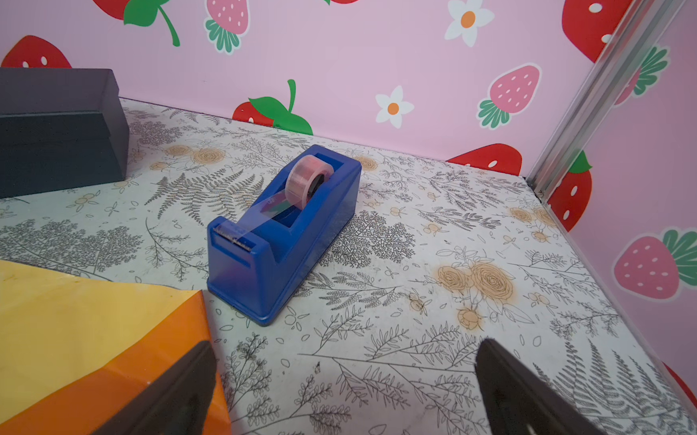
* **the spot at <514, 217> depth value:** 355 mm
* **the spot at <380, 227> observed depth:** 303 mm
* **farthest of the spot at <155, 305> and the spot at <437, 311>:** the spot at <437, 311>
